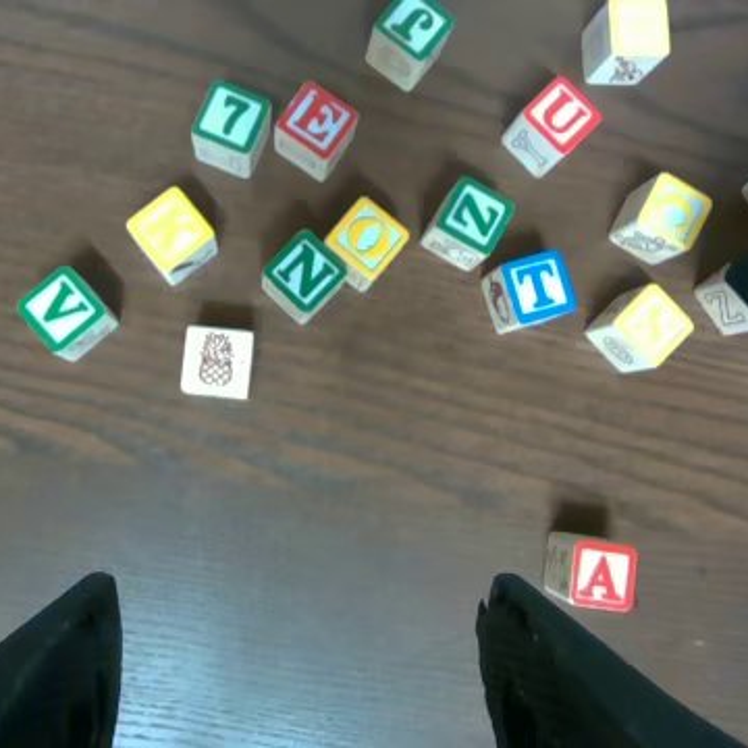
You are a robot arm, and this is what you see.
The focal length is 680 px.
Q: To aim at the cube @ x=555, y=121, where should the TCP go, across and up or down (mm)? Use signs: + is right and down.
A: 126, -39
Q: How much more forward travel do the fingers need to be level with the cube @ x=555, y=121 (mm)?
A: 275
